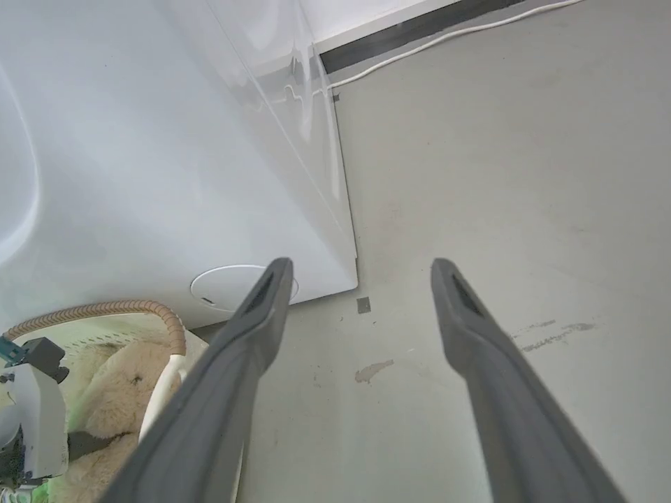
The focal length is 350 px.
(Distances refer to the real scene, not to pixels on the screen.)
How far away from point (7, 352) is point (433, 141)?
555mm

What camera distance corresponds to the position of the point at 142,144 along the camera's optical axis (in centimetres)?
21.3

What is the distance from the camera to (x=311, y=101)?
43.2 cm

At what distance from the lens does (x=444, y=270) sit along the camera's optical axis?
0.329 feet

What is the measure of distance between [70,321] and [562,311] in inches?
20.57

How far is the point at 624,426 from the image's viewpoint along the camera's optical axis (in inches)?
10.93

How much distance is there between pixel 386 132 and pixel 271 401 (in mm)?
442

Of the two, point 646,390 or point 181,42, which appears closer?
point 181,42

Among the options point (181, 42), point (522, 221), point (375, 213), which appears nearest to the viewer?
point (181, 42)

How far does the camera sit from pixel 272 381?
414 mm

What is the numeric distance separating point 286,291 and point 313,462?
0.327 m

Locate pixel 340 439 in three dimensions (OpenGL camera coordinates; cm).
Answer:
(0.4, -19.6, -35.5)

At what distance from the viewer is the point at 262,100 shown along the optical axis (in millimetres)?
249

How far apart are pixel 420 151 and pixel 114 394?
49.2cm

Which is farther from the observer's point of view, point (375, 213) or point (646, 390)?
point (375, 213)

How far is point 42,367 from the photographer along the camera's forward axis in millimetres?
315

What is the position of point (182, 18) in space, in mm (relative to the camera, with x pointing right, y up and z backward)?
(-74, 112, -163)

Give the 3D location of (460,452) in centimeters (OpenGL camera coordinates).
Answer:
(11.6, -18.8, -31.3)

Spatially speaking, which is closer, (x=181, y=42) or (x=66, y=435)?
(x=181, y=42)

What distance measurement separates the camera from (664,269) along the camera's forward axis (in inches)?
12.83

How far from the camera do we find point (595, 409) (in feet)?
0.956

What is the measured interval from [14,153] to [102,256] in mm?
102

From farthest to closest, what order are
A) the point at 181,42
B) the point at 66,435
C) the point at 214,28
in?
1. the point at 66,435
2. the point at 214,28
3. the point at 181,42
